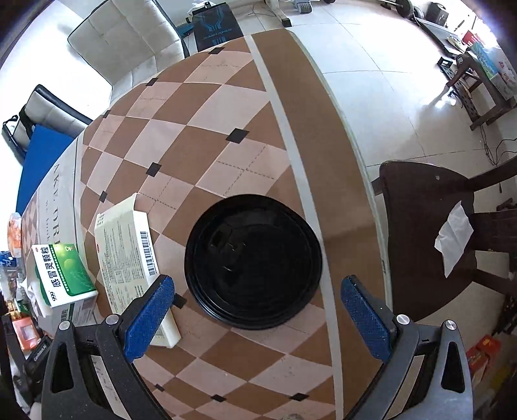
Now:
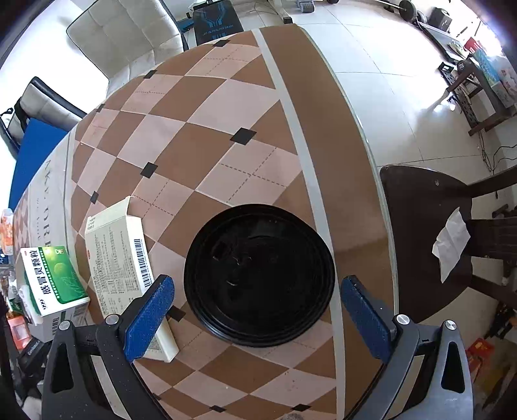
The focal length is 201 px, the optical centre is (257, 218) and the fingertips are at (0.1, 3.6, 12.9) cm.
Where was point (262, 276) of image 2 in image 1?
[256, 261]
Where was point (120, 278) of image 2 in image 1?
[127, 268]
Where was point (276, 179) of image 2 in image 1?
[267, 172]
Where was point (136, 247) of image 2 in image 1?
[142, 239]
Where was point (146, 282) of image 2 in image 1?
[151, 271]
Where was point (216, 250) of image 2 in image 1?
[213, 238]
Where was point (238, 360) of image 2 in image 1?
[236, 345]
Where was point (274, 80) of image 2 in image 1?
[264, 83]
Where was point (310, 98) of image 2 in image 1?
[298, 98]
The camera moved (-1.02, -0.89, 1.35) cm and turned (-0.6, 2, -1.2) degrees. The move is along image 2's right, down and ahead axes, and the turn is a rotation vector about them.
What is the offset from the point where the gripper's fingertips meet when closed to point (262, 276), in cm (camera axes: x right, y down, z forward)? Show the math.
Match in image 1: (256, 261)
Lens distortion: small
Without the rotation = (256, 261) rotated by (0.6, -2, 1.2) degrees = (248, 259)
Disparity in y = 259 - 276 = -17 px
Pixels from centre = 259 - 218 = 41 px
Depth = (focal length * move down - pixels from centre * move ahead) / disparity = (201 * (-0.89) - 41 * 1.35) / (-17) = (-178.89 - 55.35) / (-17) = -234.24 / (-17) = 13.8 cm
Right of the camera = (x - centre x) * depth / focal length = (262 - 257) * 13.8 / 201 = 0.3 cm
Down from the camera = (y - centre y) * depth / focal length = (276 - 218) * 13.8 / 201 = 4.0 cm
From the fingertips = (right, down, depth) - fingertips = (0.3, 4.0, 13.8) - (0.1, 3.6, 12.9) = (0.2, 0.4, 0.9) cm
Between the fingers? maybe
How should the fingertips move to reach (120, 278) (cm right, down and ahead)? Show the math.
Match in image 1: (127, 268)
Lens distortion: too large to triangulate
Depth by eye: about 13.8 cm
Right of the camera: about -11.8 cm
Down from the camera: about 5.2 cm
From the fingertips = (right, down, depth) - fingertips = (-11.8, 5.2, 13.8) - (0.1, 3.6, 12.9) = (-11.9, 1.6, 0.9) cm
Between the fingers? no
